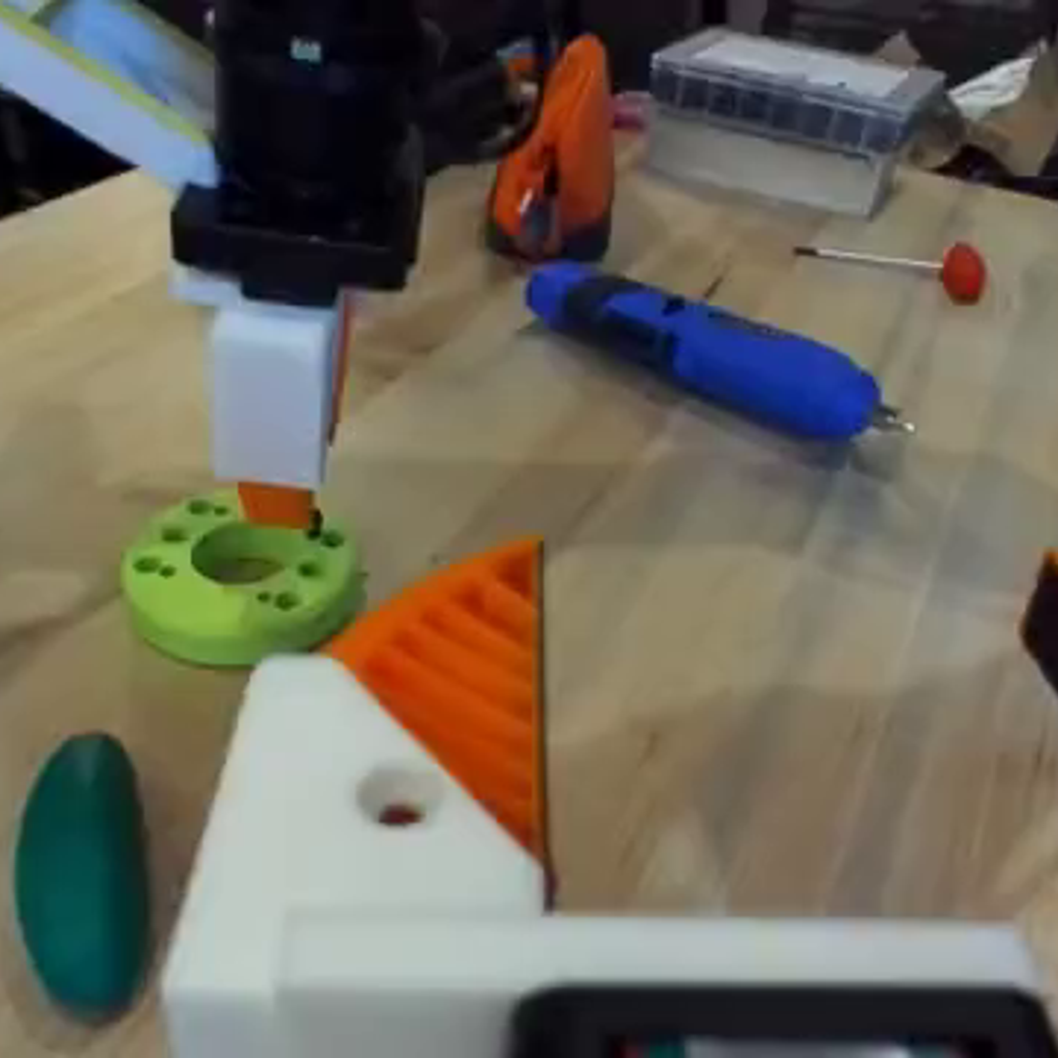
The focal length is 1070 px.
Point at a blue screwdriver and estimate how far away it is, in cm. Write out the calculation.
Location: (706, 348)
Opposite edges: (528, 285), (907, 427)
Span in the image = sqrt((907 - 528)**2 + (427 - 285)**2) = 405 px
Physical span ~ 22.0 cm
Distance from the camera = focal length * physical span / span in the image = 1070 * 22.0 / 405 = 58.1 cm
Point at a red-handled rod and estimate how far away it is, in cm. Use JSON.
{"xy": [894, 265], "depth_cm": 73.4}
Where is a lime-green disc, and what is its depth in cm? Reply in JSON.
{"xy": [239, 577], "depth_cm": 42.5}
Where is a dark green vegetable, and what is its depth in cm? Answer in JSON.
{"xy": [83, 865], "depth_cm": 28.8}
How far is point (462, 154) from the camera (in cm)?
83.2
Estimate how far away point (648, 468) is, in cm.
51.6
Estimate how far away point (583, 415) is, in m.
0.55
